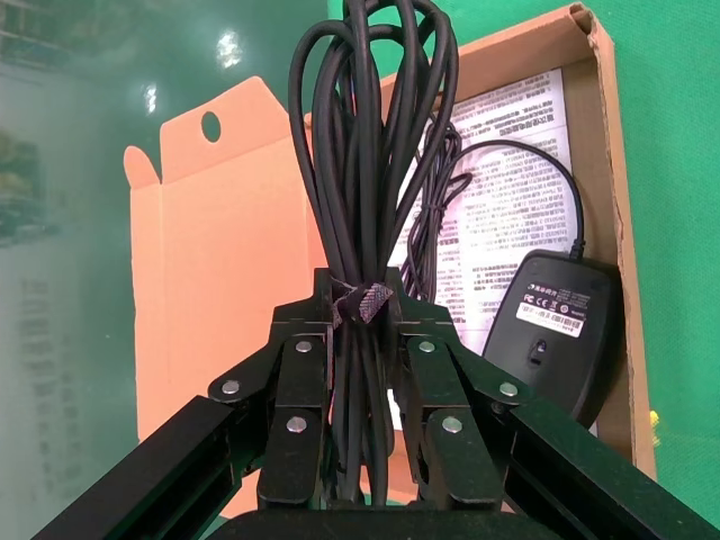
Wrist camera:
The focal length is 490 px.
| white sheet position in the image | (511, 169) |
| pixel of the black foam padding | Not in frame |
